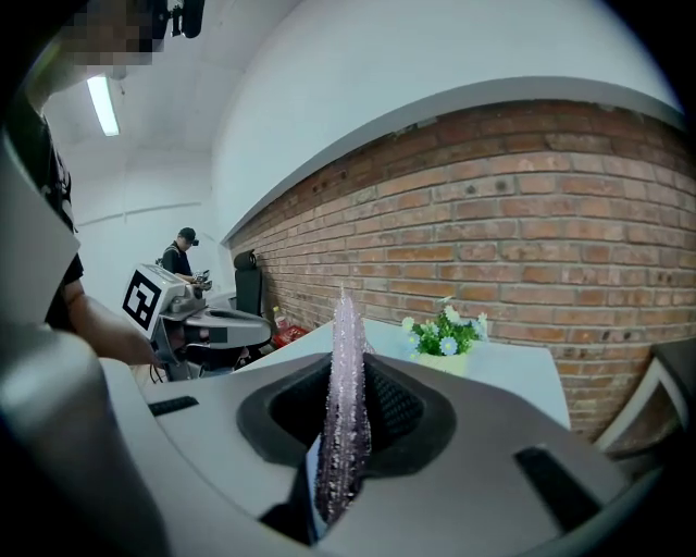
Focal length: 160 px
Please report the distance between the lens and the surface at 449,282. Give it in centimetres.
around 46.0 cm
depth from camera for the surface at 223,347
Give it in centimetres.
around 15.6 cm
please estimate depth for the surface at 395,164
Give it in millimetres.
around 480 mm
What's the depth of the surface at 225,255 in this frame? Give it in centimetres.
around 226.3 cm
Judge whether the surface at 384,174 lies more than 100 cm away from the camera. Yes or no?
no
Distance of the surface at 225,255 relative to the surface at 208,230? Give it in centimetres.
around 49.4 cm
